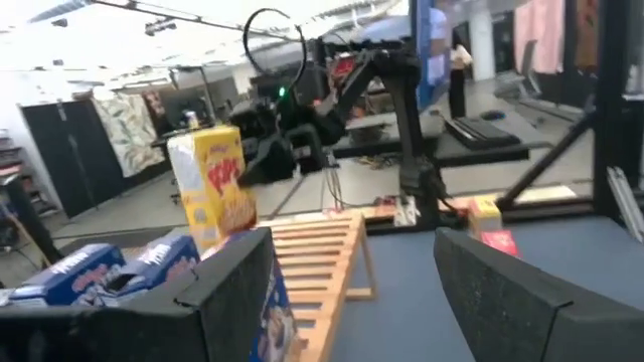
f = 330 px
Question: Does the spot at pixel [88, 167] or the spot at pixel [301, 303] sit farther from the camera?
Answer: The spot at pixel [88, 167]

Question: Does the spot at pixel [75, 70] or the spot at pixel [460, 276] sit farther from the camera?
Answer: The spot at pixel [75, 70]

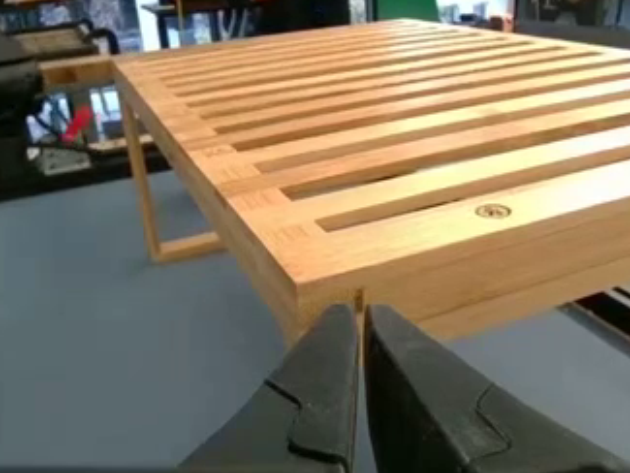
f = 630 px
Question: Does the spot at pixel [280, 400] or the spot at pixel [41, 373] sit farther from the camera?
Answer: The spot at pixel [41, 373]

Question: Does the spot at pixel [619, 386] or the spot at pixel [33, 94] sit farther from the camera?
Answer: The spot at pixel [33, 94]

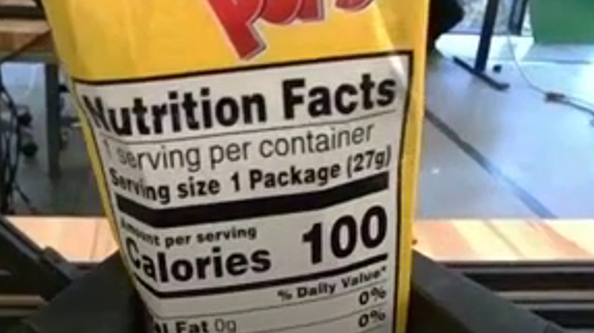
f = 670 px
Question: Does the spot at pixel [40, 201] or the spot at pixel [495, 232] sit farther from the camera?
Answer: The spot at pixel [40, 201]

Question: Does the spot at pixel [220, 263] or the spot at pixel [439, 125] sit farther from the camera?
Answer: The spot at pixel [439, 125]

